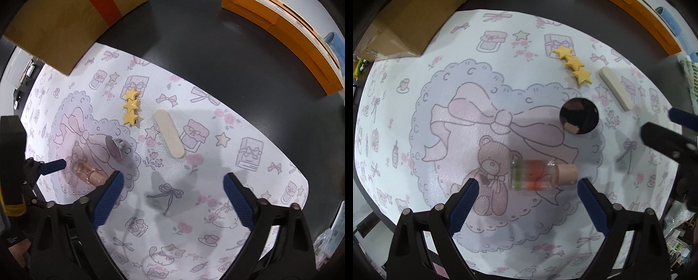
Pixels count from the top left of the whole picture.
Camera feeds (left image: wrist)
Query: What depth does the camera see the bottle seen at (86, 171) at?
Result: 163mm
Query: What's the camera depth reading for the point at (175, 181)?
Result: 164mm
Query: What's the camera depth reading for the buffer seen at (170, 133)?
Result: 168mm
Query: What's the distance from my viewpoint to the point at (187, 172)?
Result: 164mm
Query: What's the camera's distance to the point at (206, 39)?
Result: 178mm
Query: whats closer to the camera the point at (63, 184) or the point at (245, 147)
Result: The point at (245, 147)
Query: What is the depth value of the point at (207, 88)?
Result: 170mm
